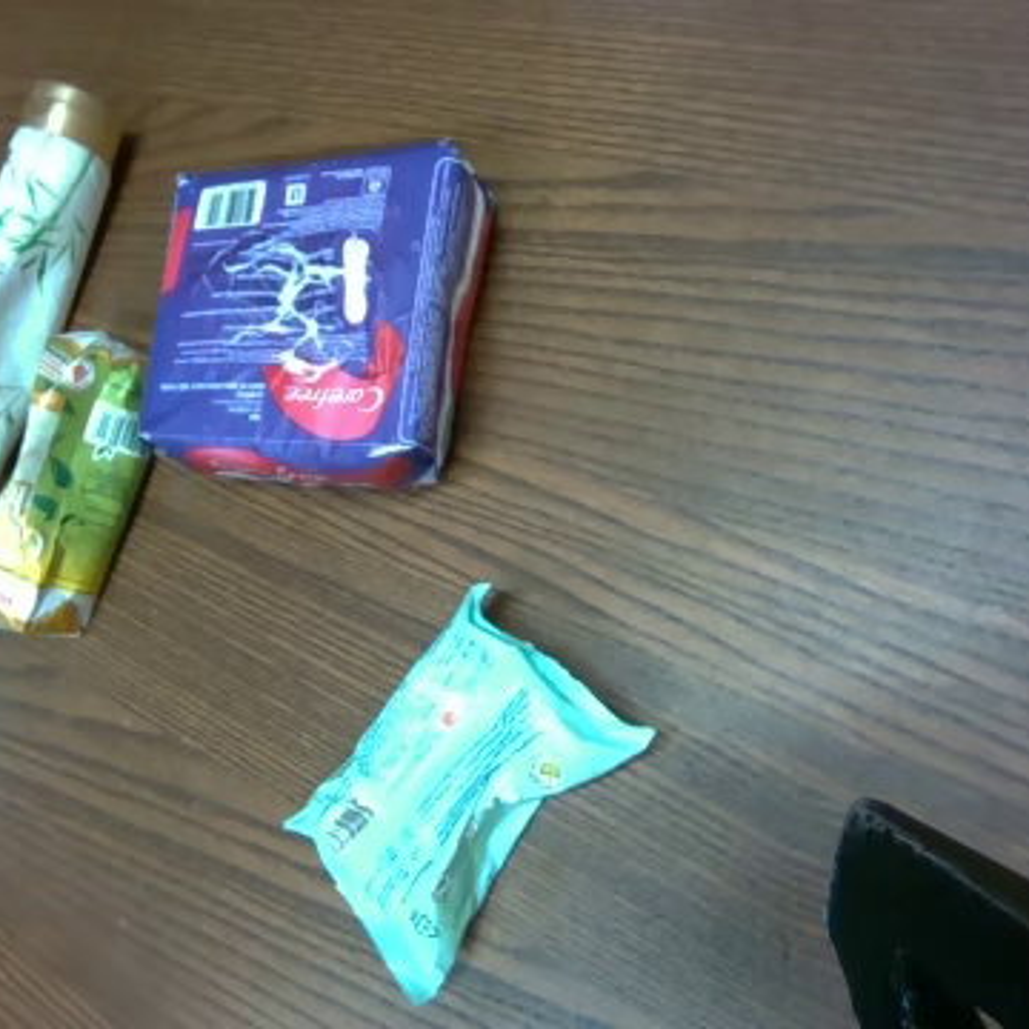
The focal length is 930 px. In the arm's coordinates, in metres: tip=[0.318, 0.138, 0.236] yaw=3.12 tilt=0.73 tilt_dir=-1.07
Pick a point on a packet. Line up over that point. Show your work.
Packet: pixel (495, 733)
Going straight down, the gripper lands at: (675, 738)
Offset right in the picture ≈ -0.055 m
Offset up in the picture ≈ 0.002 m
Picture right, in the arm's axes = (cos(yaw), sin(yaw)) = (cos(3.12), sin(3.12)) = (-1.000, 0.022)
Picture up, in the arm's axes = (-sin(yaw), cos(yaw)) = (-0.022, -1.000)
Move = offset right × picture right + offset up × picture up = -0.055 × (-1.000, 0.022) + 0.002 × (-0.022, -1.000) = (0.055, -0.003) m
Target = tip + move = (0.318, 0.138) + (0.055, -0.003) = (0.373, 0.135) m
Length of the move = √(0.055² + (-0.003)²) = 0.055 m
Lined up already (within 0.02 m)? 0.055 ≥ 0.02, so no
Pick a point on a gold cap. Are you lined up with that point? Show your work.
Gold cap: pixel (64, 112)
Going straight down, the gripper lands at: (675, 738)
Offset right in the picture ≈ -0.263 m
Offset up in the picture ≈ 0.284 m
Picture right, in the arm's axes = (cos(yaw), sin(yaw)) = (cos(3.12), sin(3.12)) = (-1.000, 0.022)
Picture up, in the arm's axes = (-sin(yaw), cos(yaw)) = (-0.022, -1.000)
Move = offset right × picture right + offset up × picture up = -0.263 × (-1.000, 0.022) + 0.284 × (-0.022, -1.000) = (0.257, -0.290) m
Target = tip + move = (0.318, 0.138) + (0.257, -0.290) = (0.575, -0.152) m
Length of the move = √(0.257² + (-0.290)²) = 0.387 m
Lined up (within 0.02 m)? 0.387 ≥ 0.02, so no
